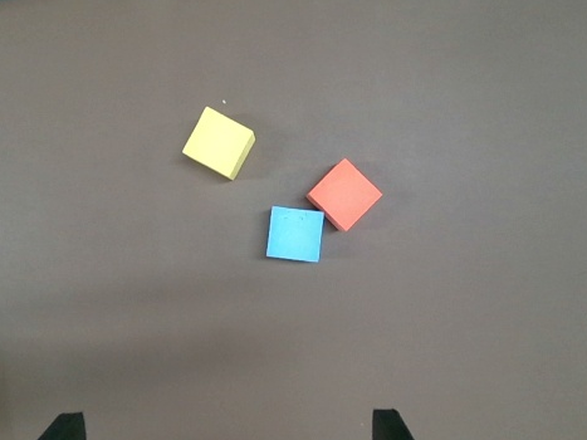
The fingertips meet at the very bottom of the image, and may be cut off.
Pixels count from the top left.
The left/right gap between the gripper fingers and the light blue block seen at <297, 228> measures six centimetres to the right.
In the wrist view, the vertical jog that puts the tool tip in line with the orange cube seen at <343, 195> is seven centimetres up.
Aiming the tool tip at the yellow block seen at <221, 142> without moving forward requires three centimetres to the left and thirteen centimetres up.
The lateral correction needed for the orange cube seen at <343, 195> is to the right.
